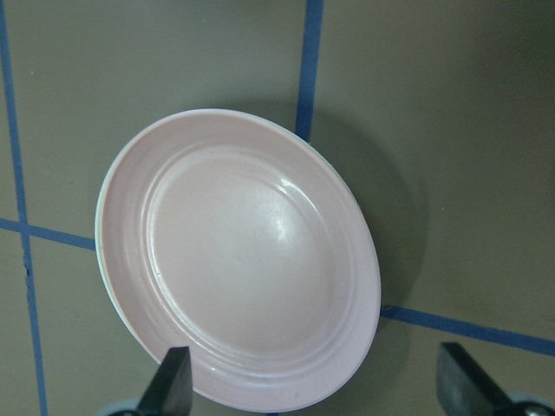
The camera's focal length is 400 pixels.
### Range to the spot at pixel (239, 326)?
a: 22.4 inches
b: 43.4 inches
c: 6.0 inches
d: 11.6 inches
d

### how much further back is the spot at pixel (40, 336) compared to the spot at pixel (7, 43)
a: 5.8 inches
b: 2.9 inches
b

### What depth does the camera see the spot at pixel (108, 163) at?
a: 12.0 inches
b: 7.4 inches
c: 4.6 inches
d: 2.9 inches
a

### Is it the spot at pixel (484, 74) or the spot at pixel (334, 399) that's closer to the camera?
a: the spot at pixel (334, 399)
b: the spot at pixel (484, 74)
b

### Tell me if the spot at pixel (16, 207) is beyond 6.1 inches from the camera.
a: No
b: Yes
b

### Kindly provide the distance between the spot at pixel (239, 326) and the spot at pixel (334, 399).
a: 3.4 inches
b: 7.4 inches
a

